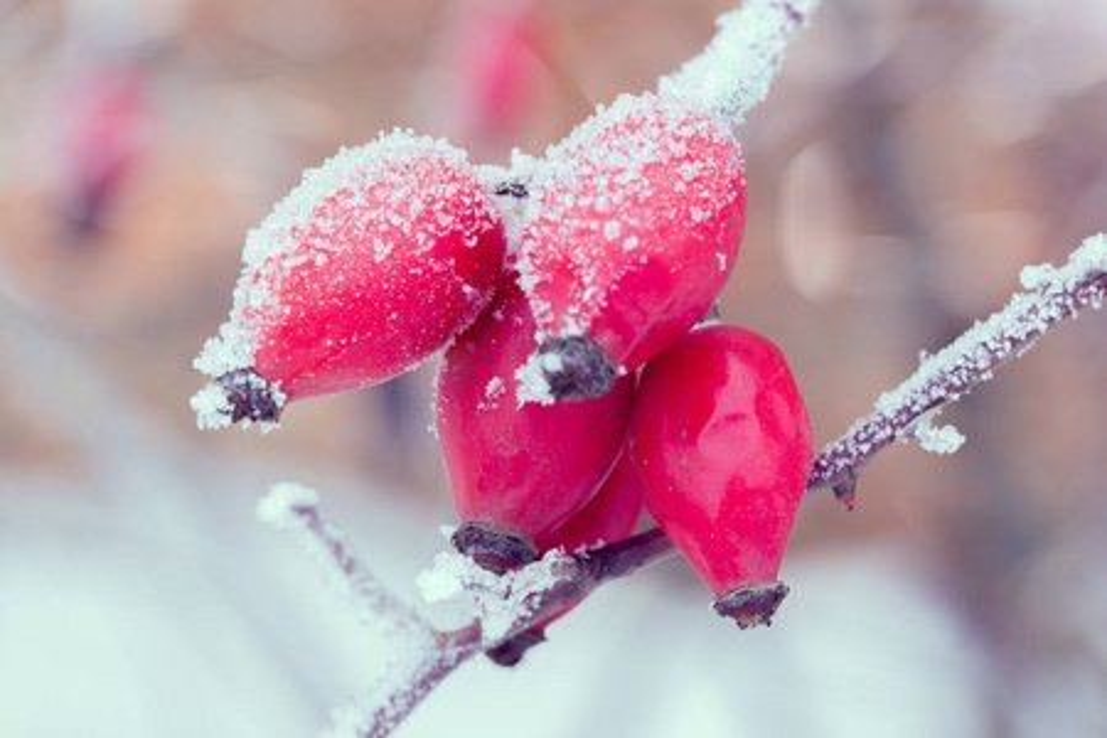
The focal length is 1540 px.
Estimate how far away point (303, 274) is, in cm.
9.2
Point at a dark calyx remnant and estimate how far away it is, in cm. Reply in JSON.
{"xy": [495, 547], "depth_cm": 9.5}
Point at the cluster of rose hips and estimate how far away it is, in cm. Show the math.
Location: (542, 338)
Opposite edges: (266, 220), (808, 456)
Apparent size = sqrt((808 - 266)**2 + (456 - 220)**2) = 591 px
Real size ~ 3.6 cm
Depth = focal length * real size / apparent size = 1540 * 3.6 / 591 = 9.4 cm
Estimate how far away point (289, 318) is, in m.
0.09
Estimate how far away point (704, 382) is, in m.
0.09
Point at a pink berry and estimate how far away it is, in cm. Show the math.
Location: (355, 279)
Opposite edges: (200, 414), (473, 173)
Apparent size = sqrt((473 - 200)**2 + (414 - 173)**2) = 364 px
Real size ~ 2.2 cm
Depth = focal length * real size / apparent size = 1540 * 2.2 / 364 = 9.3 cm
